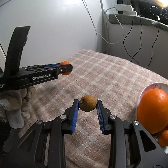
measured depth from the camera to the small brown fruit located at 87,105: 10.8 cm.
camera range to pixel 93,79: 24.1 cm.
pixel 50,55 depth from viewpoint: 31.8 cm.
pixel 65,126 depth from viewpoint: 6.9 cm.
